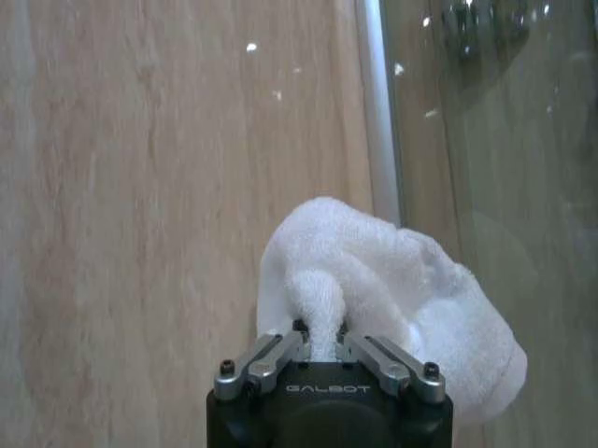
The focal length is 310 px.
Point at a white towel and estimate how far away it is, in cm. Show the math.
Pixel: (337, 265)
Endpoints: (265, 251), (525, 369)
Size in pixels = √((525 - 265)² + (369 - 251)²) = 286 px
Physical size ≈ 19.3 cm
Distance from the camera = focal length · physical size / size in pixels = 310 · 19.3 / 286 = 20.9 cm
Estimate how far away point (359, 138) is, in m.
0.45
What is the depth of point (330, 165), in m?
0.39
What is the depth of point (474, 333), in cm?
20.7
